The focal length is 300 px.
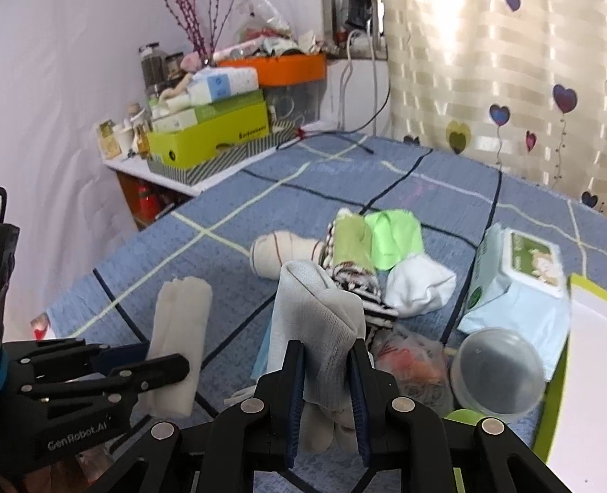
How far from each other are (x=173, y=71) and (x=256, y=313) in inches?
42.32

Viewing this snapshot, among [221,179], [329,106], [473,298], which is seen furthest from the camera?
[329,106]

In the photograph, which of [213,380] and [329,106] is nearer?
[213,380]

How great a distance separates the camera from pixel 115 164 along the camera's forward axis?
83.0 centimetres

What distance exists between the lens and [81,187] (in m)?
0.87

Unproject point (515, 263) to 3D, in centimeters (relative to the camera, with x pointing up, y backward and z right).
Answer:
(-1.1, -20.0, 17.7)

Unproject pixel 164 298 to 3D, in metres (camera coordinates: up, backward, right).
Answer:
(-0.035, -0.195, -0.101)

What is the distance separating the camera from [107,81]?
0.78 metres

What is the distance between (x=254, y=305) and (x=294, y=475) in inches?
6.53

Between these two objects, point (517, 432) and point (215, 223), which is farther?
point (215, 223)

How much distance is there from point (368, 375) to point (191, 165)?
60.0cm

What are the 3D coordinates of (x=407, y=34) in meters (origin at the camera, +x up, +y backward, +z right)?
(0.463, -0.483, 0.210)

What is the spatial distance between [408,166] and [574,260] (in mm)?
339

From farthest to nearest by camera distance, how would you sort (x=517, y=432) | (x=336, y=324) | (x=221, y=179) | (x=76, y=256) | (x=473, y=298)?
(x=76, y=256)
(x=221, y=179)
(x=473, y=298)
(x=517, y=432)
(x=336, y=324)

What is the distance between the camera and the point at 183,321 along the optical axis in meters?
0.19

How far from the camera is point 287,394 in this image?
0.08 m

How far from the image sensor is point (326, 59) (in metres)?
0.72

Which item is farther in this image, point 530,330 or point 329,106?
point 329,106

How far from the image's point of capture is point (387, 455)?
5.7 centimetres

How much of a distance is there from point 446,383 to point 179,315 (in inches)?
7.35

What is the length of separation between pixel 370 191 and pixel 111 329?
0.40 meters

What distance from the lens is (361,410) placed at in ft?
0.24

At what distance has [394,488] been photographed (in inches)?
5.54
